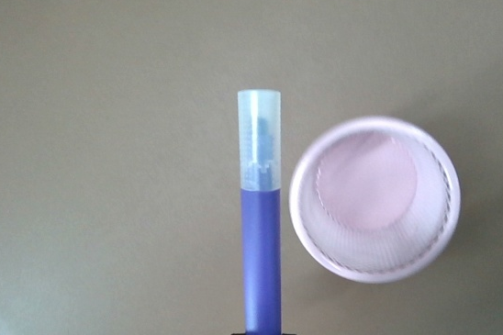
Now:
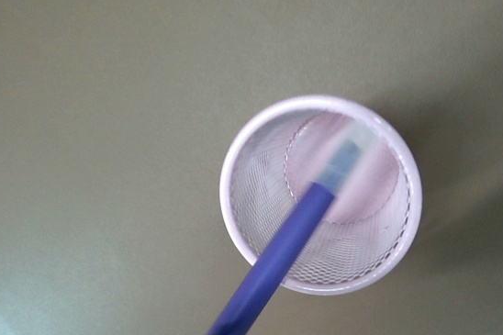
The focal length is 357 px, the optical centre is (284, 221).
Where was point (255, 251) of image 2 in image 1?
[318, 247]
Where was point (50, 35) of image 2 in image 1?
[102, 53]
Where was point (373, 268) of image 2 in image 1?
[415, 258]
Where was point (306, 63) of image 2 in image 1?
[341, 92]
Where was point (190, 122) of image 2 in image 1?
[231, 137]
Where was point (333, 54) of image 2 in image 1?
[365, 86]
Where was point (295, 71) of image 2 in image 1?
[331, 98]
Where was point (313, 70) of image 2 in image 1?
[347, 98]
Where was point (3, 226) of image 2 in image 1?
[23, 230]
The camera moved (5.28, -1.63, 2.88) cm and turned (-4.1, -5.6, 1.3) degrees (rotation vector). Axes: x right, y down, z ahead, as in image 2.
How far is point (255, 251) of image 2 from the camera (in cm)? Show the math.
Match in image 1: (318, 247)
Lens distortion: small
Corrected for the turn = (318, 247) rotated by (4.1, 5.6, -1.3) degrees = (354, 220)
Parallax in x = 354 − 255 = 99 px
Pixels from centre = 354 − 284 = 70 px
Depth = (focal length × move right − pixels from centre × move ahead) / parallax = (357 × 5.28 − 70 × 2.88) / 99 = (1884.96 − 201.6) / 99 = 1683.36 / 99 = 17.0 cm
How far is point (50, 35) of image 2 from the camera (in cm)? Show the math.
Match in image 1: (102, 53)
Lens distortion: small
Corrected for the turn = (102, 53) rotated by (4.1, 5.6, -1.3) degrees = (134, 33)
Parallax in x = 134 − 50 = 84 px
Pixels from centre = 134 − 284 = -150 px
Depth = (focal length × move right − pixels from centre × move ahead) / parallax = (357 × 5.28 − (-150) × 2.88) / 84 = (1884.96 − (-432)) / 84 = 2316.96 / 84 = 27.6 cm
